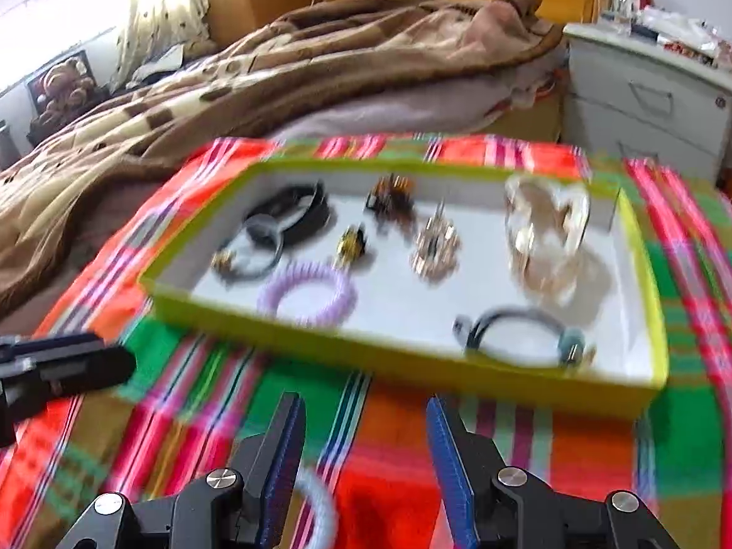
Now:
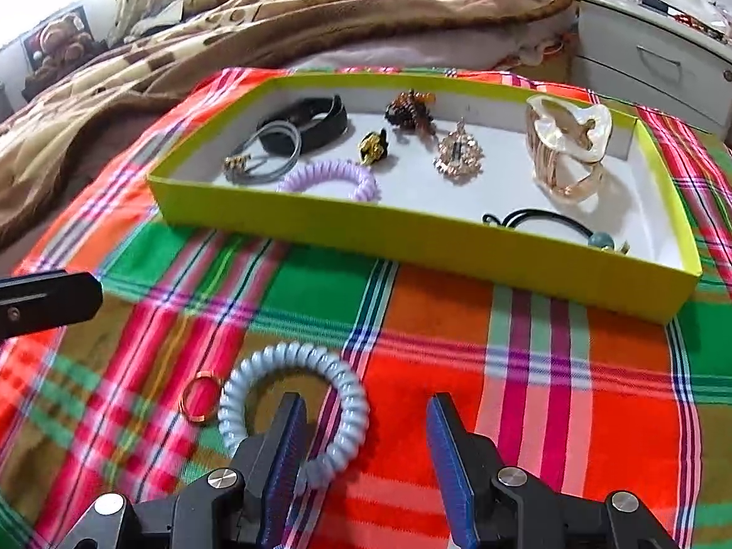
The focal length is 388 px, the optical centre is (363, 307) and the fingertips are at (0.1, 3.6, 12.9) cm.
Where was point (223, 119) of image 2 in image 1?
[212, 208]
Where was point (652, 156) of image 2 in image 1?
[632, 231]
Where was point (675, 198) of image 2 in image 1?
[650, 283]
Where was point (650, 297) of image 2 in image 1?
[616, 402]
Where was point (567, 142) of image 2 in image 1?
[541, 236]
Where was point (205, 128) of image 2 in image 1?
[194, 219]
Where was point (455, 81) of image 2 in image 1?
[435, 163]
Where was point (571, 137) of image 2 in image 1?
[549, 221]
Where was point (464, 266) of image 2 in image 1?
[431, 378]
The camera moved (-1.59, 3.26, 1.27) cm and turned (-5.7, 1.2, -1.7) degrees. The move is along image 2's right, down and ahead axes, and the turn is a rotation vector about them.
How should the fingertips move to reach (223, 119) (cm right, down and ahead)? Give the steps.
Match in image 1: (212, 208)
Lens distortion: too large to triangulate
Depth by eye ≈ 23.4 cm
Right of the camera ≈ -9.7 cm
Down from the camera ≈ -13.1 cm
From the fingertips = (right, down, depth) - fingertips = (-9.7, -13.1, 23.4) - (0.1, 3.6, 12.9) = (-9.8, -16.7, 10.5) cm
Between the fingers? no
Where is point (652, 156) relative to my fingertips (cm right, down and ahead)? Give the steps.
Match in image 1: (632, 231)
Lens distortion: too large to triangulate
Depth by eye ≈ 16.5 cm
Right of the camera ≈ 16.8 cm
Down from the camera ≈ -8.8 cm
From the fingertips = (right, down, depth) - fingertips = (16.8, -8.8, 16.5) - (0.1, 3.6, 12.9) = (16.7, -12.4, 3.6) cm
Between the fingers? no
